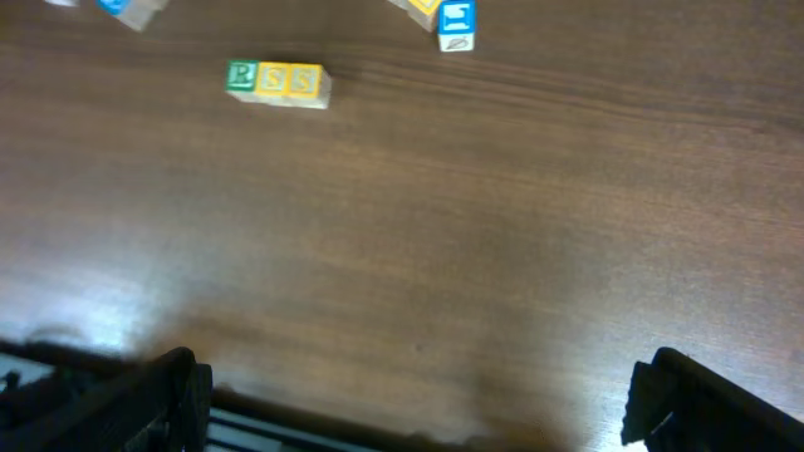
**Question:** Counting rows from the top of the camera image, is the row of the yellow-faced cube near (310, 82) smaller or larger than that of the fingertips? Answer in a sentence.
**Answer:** The row number is smaller for the yellow-faced cube near (310, 82).

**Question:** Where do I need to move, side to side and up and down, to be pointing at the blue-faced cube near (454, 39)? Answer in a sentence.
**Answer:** Aligning the claw with the blue-faced cube near (454, 39) in the gripper frame takes 1.9 inches to the right and 2.8 inches up.

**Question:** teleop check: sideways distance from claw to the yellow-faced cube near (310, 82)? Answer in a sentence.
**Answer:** Centering the tool tip on the yellow-faced cube near (310, 82) calls for a sideways translation of 3.2 inches to the left.

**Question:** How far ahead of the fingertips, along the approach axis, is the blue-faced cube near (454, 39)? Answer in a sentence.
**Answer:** The forward offset of the blue-faced cube near (454, 39) from the gripper's fingertips along the tool axis is 12.8 inches.

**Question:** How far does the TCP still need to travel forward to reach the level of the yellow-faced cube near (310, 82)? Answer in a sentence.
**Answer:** In the gripper's forward direction, the gap from the tips to the yellow-faced cube near (310, 82) measures 12.5 inches.

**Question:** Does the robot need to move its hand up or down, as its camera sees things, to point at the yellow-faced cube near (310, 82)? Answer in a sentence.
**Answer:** To face the yellow-faced cube near (310, 82) head-on, the arm should shift in its camera frame up.

